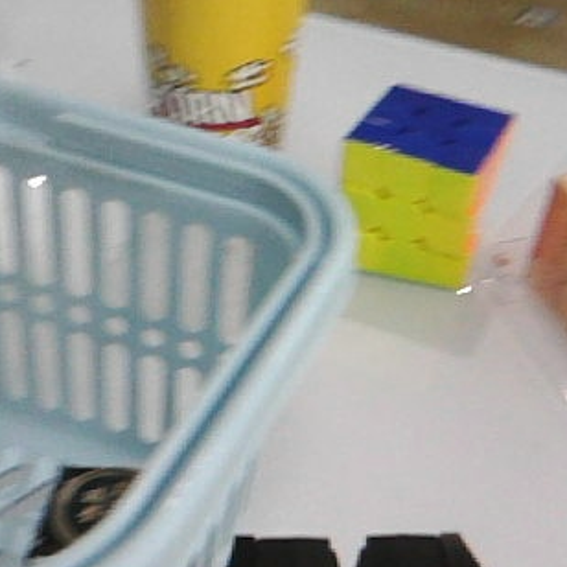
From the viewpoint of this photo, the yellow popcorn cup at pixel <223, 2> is 0.524 meters away.
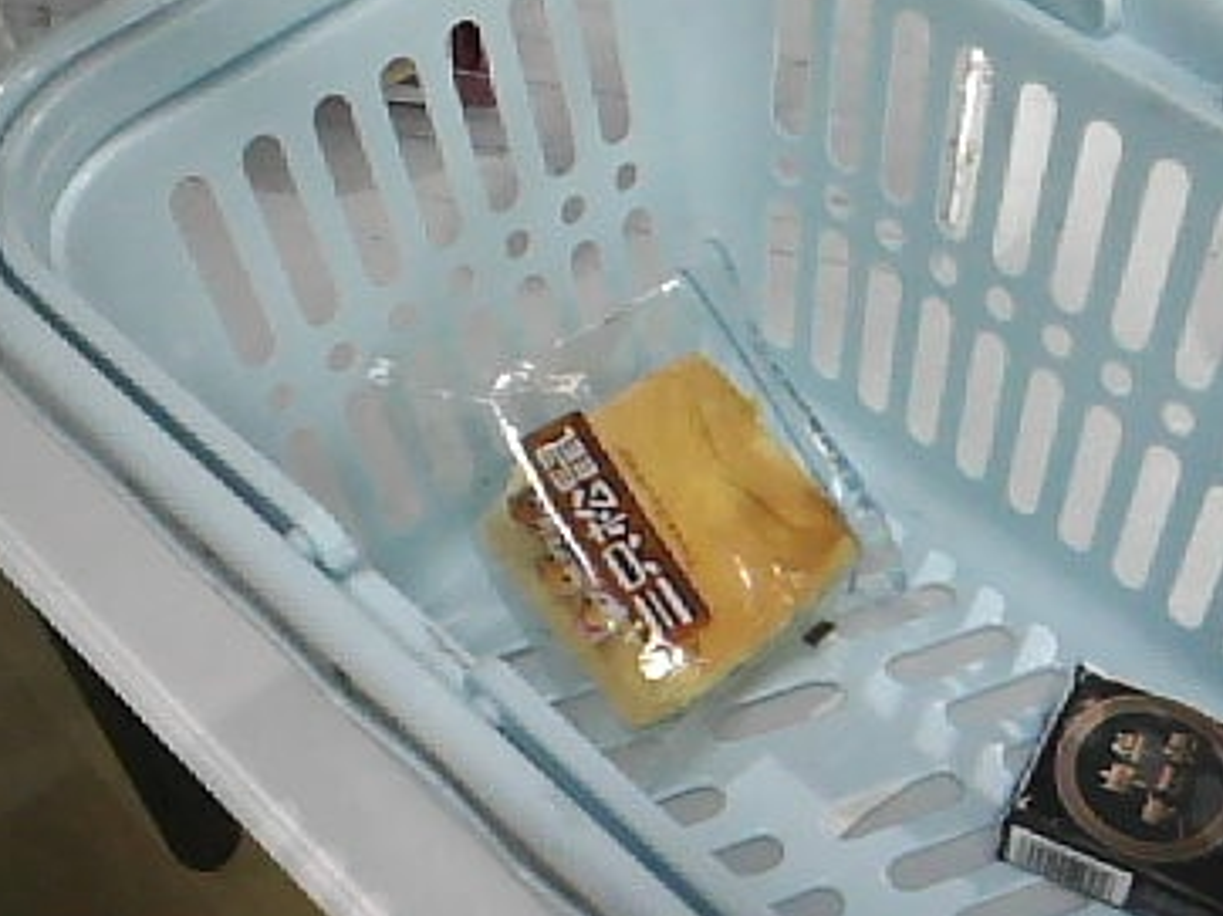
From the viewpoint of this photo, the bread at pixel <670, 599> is 0.416 meters away.
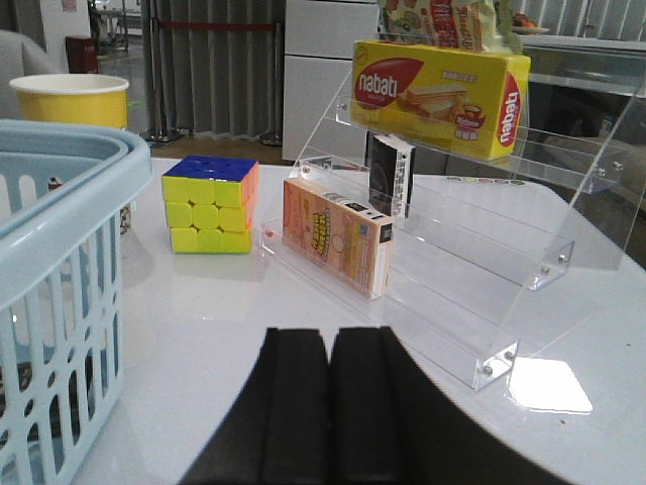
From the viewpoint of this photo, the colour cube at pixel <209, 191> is 0.546 meters away.
